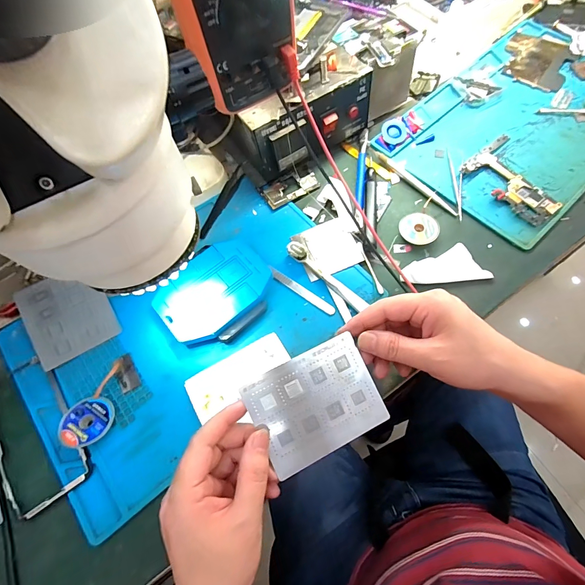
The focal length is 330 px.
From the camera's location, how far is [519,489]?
42.7 centimetres

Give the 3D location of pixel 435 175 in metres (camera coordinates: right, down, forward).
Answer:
(0.187, -0.151, 0.417)

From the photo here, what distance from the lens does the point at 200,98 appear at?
0.697 ft

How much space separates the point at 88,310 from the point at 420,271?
370mm

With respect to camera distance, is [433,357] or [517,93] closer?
[433,357]

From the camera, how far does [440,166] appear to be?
421mm

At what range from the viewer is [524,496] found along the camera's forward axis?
1.390ft

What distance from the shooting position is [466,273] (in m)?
0.354

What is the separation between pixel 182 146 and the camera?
45.1 cm

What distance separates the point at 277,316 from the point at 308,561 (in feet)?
1.178

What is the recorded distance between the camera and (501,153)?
0.415 meters

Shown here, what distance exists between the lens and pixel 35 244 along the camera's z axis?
0.159 metres

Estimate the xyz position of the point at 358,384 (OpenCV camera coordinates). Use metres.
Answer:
(0.056, 0.077, 0.270)

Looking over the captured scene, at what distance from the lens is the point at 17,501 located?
31.6cm

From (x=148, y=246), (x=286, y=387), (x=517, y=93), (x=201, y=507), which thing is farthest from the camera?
(x=517, y=93)

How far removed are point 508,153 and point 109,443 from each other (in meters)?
0.566

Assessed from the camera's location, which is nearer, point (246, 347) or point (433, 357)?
point (433, 357)

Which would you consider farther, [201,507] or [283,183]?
[283,183]

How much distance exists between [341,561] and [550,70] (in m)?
0.755

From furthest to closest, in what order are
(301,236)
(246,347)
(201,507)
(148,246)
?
(301,236)
(246,347)
(201,507)
(148,246)

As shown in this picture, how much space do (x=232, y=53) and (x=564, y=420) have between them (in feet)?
1.300

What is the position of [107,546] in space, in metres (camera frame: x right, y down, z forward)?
(-0.155, 0.217, 0.297)

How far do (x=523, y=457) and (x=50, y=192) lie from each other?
0.627 m
